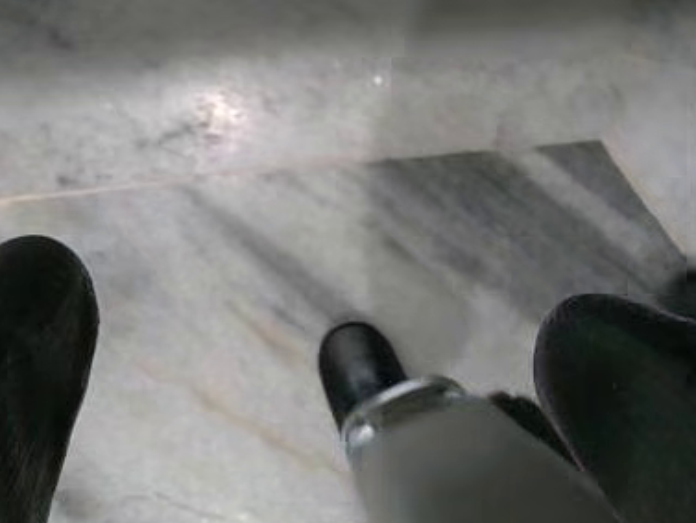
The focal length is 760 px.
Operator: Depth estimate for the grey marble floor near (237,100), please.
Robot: 63.6 cm
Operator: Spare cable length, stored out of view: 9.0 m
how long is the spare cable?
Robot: The spare cable is 9.0 m long.
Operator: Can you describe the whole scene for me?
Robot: The camera looks down at a shiny, pale grey stone surface with darker streaks and a few tan veins. Dark rounded shapes come in at the lower left and lower right, and between them is a grey part with a black rounded tip and a shiny metallic-looking ring. A bright reflection shows near the top.
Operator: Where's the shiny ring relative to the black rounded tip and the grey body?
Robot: The shiny ring is between the black rounded tip and the grey body.
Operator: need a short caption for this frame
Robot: Wrist camera view of a black-tipped grey part over polished marble.
